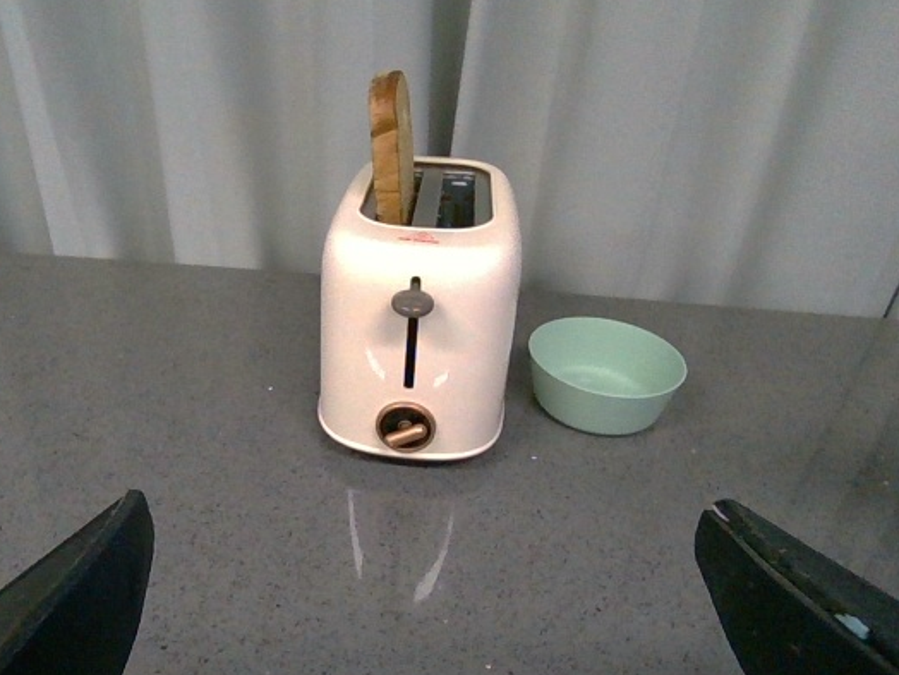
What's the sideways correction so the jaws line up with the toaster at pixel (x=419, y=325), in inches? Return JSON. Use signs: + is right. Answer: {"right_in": 1.1}
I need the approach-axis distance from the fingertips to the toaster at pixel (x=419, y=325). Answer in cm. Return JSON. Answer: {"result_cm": 29.4}
